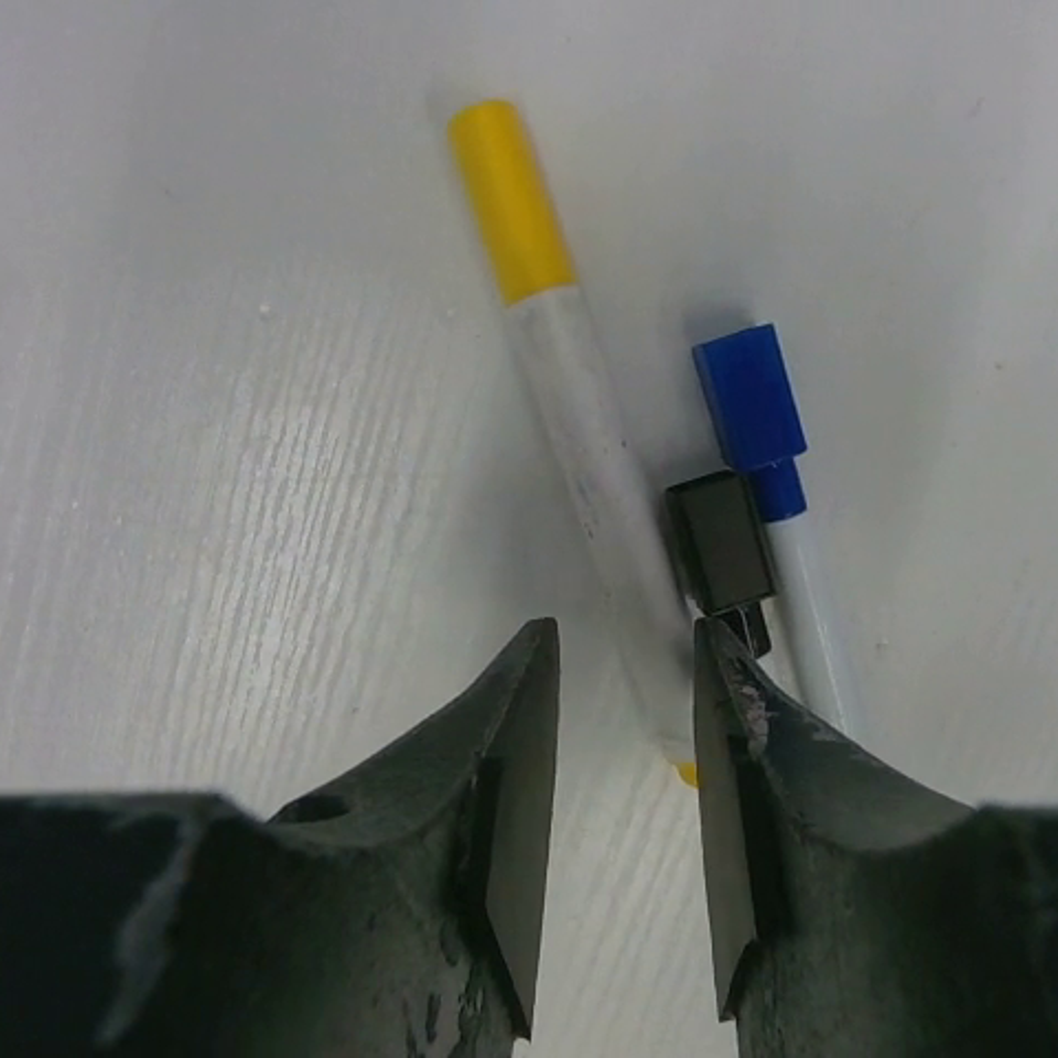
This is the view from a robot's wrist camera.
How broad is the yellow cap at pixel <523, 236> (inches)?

0.5 in.

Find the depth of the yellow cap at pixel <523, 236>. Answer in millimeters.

139 mm.

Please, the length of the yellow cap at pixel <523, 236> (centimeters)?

3.0 cm.

